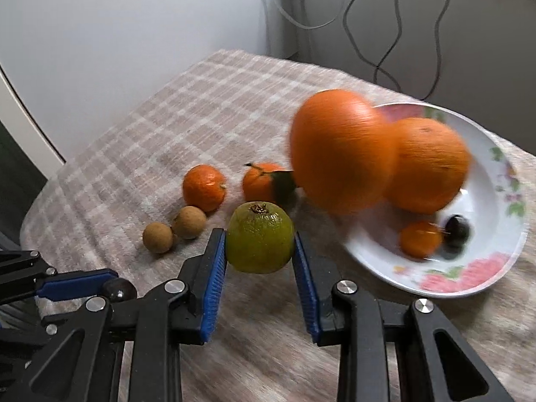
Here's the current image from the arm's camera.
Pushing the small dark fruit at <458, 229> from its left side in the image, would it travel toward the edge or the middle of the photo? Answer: the edge
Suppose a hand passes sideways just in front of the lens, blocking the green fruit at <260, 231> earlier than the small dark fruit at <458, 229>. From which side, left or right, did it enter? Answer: left
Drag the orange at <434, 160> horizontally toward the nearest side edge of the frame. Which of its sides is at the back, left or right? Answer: left
